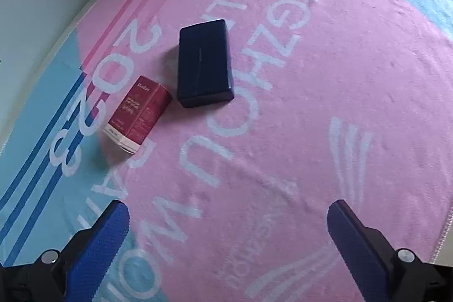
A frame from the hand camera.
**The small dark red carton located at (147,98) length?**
Estimated 6.6 cm.

